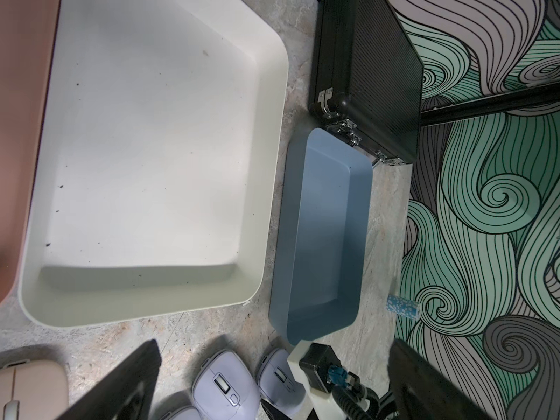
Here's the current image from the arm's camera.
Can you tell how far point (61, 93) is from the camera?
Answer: Around 16.4 cm.
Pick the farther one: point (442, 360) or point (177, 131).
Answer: Point (442, 360).
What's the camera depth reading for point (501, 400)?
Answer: Around 55.5 cm.
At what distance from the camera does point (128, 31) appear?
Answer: Around 19.1 cm.
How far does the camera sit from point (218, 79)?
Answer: Around 24.8 cm.
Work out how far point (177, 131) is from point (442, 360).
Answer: Around 81.0 cm.
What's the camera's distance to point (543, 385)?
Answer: Around 51.6 cm.
